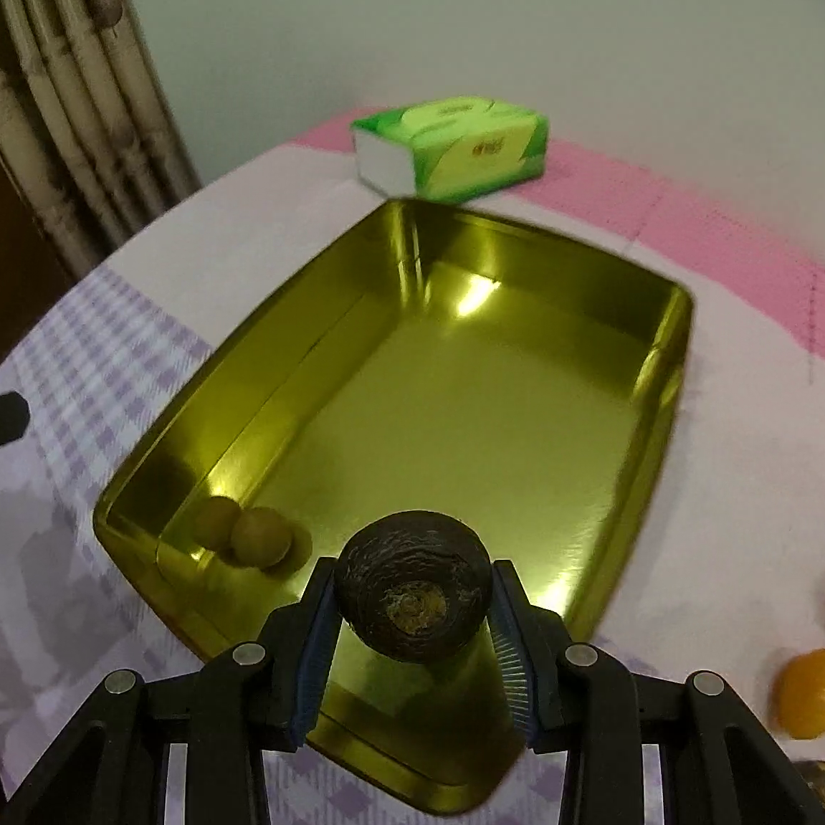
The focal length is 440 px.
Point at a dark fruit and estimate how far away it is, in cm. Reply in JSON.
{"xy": [412, 577], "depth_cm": 10.6}
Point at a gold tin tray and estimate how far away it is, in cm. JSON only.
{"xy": [484, 370], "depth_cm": 21.4}
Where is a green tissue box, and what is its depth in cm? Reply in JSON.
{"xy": [452, 150], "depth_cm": 25.7}
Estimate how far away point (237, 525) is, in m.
0.167
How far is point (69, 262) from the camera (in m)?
0.755
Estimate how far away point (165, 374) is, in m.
0.239
